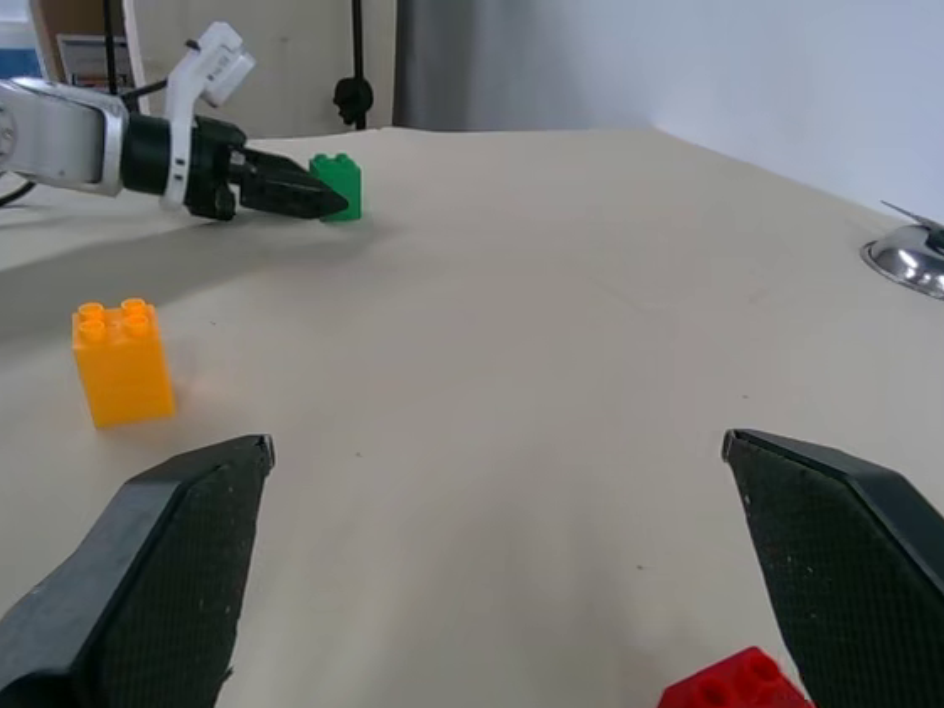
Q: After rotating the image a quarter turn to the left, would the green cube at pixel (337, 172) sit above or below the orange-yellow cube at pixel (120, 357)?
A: above
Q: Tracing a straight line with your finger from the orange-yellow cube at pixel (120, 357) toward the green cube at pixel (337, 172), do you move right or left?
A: right
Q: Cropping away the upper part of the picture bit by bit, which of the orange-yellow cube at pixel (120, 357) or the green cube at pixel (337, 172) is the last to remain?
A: the orange-yellow cube
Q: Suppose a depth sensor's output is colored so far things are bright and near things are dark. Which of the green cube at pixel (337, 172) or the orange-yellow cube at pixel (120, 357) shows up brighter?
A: the green cube
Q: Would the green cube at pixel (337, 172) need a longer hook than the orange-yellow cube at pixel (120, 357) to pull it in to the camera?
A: yes
